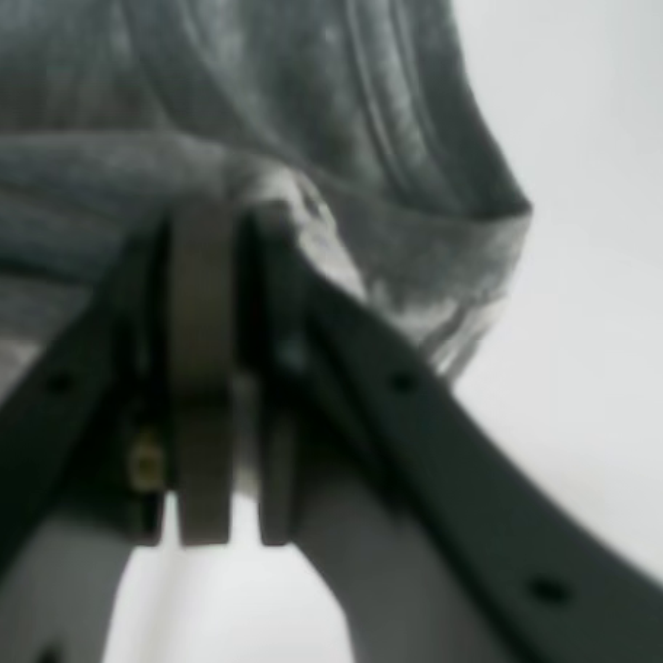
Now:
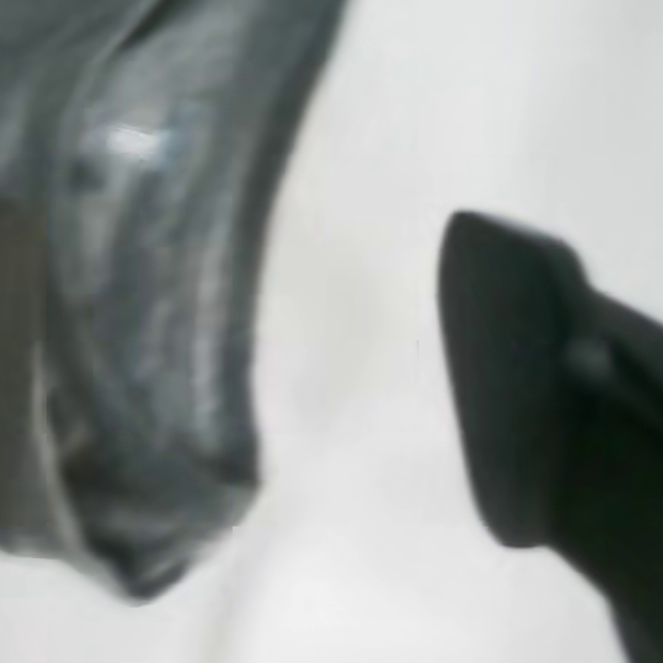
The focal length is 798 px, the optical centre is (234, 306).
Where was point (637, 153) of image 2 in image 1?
[570, 20]
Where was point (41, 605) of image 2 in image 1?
out of view
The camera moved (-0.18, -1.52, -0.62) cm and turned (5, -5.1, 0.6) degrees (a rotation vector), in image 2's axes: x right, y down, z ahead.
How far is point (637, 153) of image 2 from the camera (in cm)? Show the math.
Match in image 1: (570, 20)
Lens distortion: small
Without the rotation = (570, 20) rotated by (-5, 5.1, -0.6) degrees = (644, 82)
Parallax in y = 82 − 153 = -71 px
Pixels from centre = 82 − 306 = -224 px
Depth = (focal length × move down − pixels from centre × move ahead) / parallax = (798 × (-1.52) − (-224) × (-0.62)) / (-71) = (-1212.96 − 138.88) / (-71) = -1351.84 / (-71) = 19.0 cm
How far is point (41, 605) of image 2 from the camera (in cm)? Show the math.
Match in image 1: out of view, so can't triangulate
Estimated depth ≈ 23.1 cm
